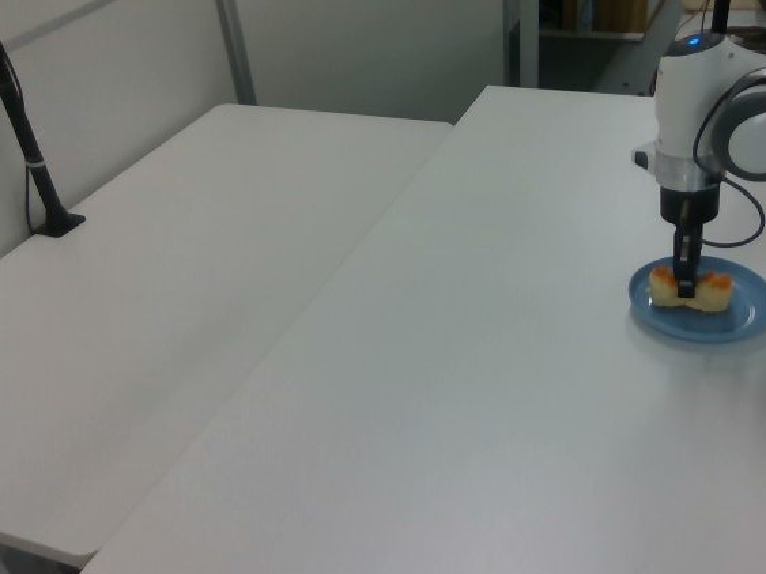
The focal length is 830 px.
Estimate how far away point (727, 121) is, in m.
0.903
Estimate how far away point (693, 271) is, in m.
1.090
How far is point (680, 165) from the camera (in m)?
1.023
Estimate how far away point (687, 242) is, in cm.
108.8
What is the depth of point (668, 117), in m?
0.999
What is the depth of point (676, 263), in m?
1.083
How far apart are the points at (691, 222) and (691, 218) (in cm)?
0.6
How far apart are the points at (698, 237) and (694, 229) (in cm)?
2.9
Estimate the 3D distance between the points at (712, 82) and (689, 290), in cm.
30.2
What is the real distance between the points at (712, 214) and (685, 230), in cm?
3.9
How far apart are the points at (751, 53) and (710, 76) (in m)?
0.056
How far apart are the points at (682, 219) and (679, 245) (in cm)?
3.7
